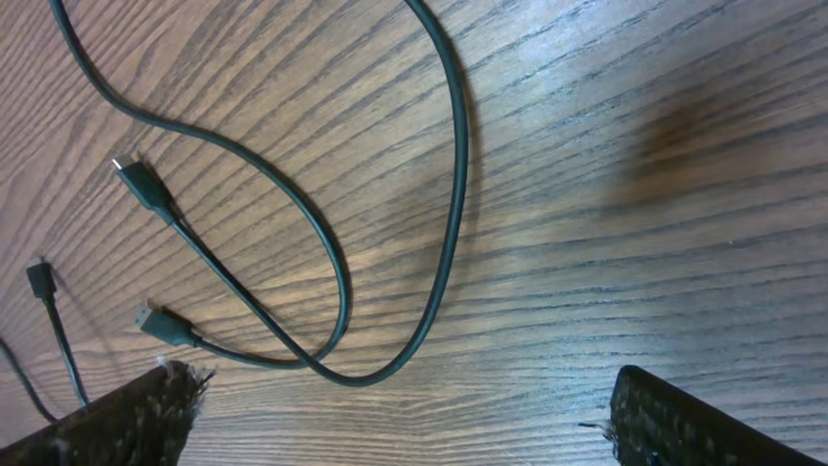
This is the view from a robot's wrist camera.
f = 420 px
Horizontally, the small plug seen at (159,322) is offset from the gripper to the left.
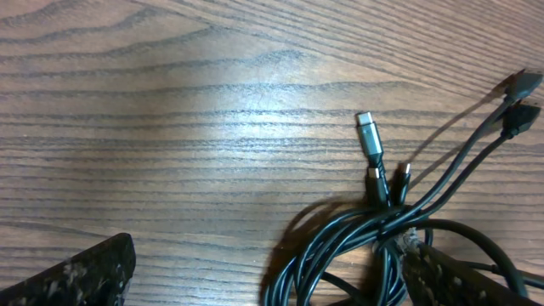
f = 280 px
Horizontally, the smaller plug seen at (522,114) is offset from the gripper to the right.
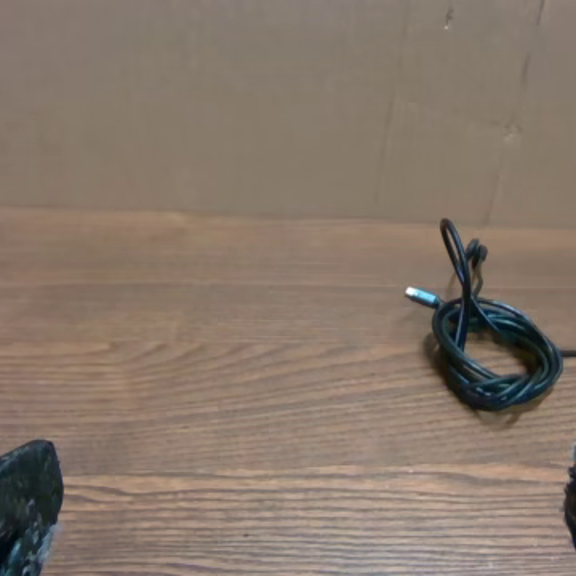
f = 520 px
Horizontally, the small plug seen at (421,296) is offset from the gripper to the right.
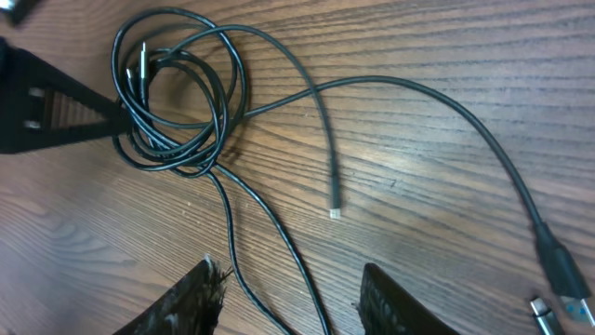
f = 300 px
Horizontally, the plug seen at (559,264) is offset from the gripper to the right.
